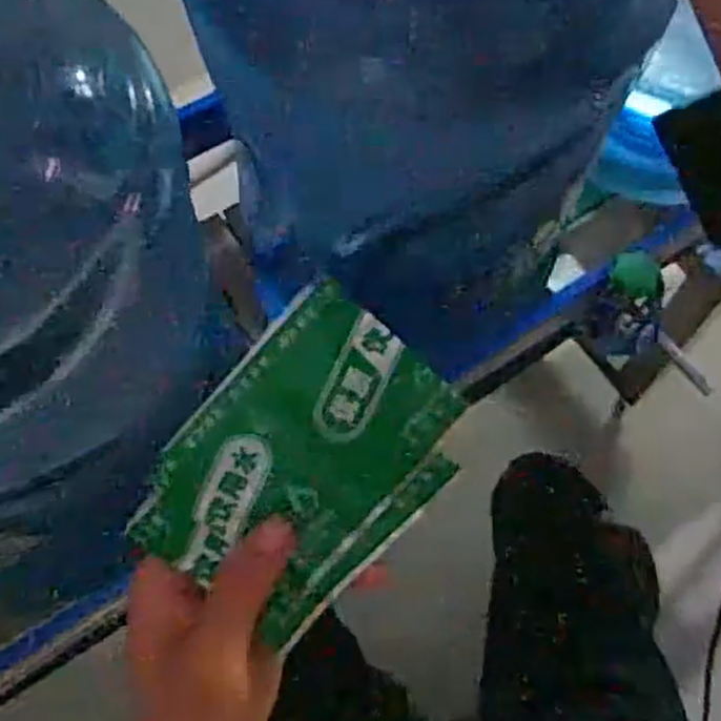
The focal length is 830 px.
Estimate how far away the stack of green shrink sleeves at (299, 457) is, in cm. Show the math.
Edges: (409, 349), (196, 582)
Real size ≈ 12.0 cm
Apparent size = √((409 - 196)² + (582 - 349)²) = 316 px
Distance from the camera = focal length × real size / apparent size = 830 × 12.0 / 316 = 31.5 cm
